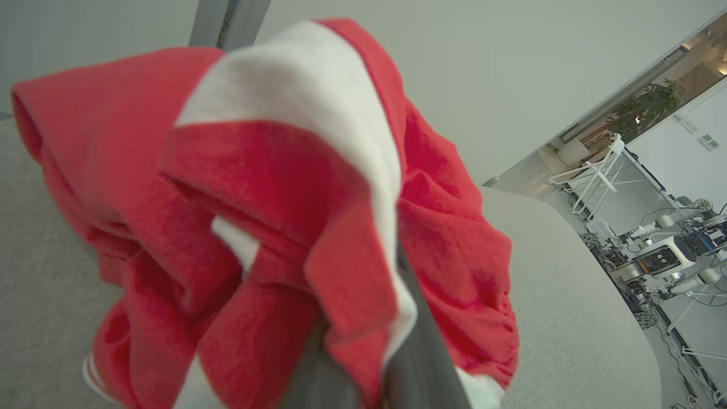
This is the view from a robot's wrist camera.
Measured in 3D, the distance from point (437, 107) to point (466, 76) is 3.5in.
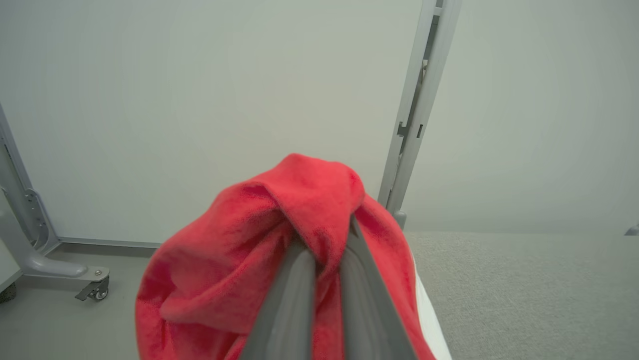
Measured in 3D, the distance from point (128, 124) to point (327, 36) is 20.4in.
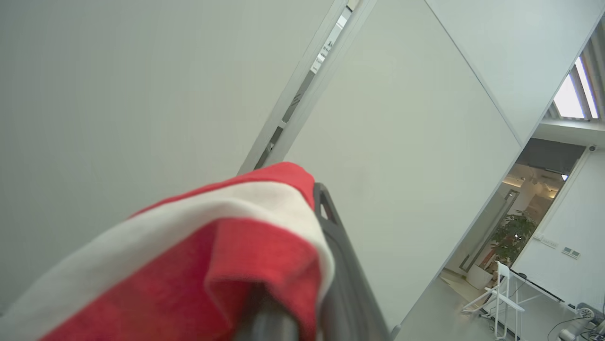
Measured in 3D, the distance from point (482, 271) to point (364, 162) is 182.9in.
